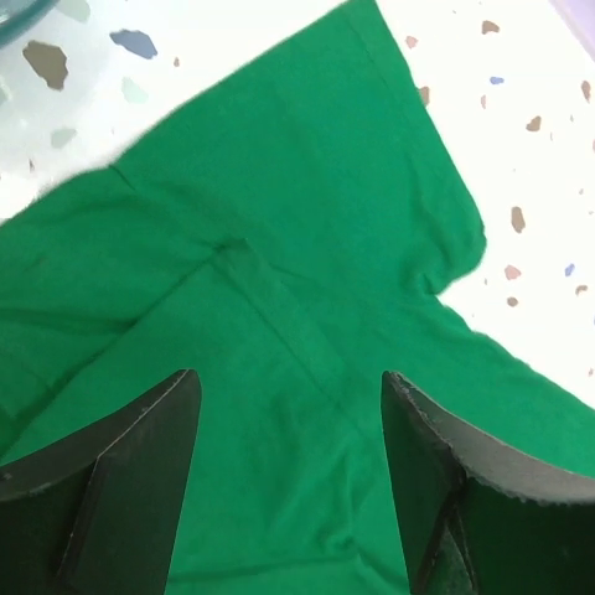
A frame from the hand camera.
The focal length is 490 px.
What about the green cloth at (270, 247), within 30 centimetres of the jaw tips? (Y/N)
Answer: Y
